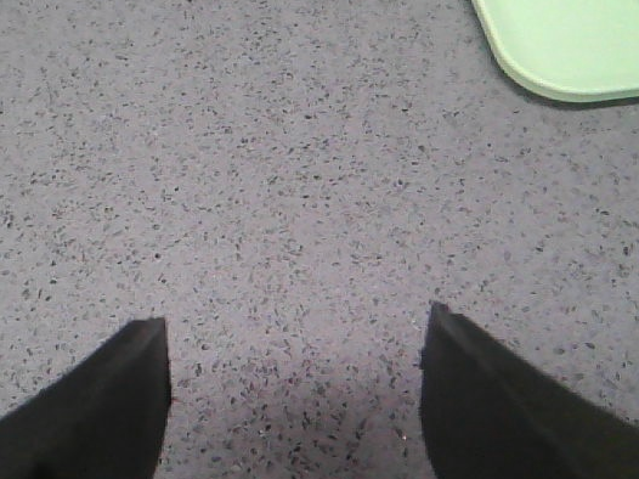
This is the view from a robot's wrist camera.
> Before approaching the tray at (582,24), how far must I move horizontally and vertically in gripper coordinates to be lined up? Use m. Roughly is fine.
It's 0.15 m to the right and 0.06 m up.
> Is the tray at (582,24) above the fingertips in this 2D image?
Yes.
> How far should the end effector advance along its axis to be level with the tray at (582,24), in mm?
The tray at (582,24): 216 mm.
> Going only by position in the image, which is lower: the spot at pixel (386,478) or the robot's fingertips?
The spot at pixel (386,478) is lower in the image.
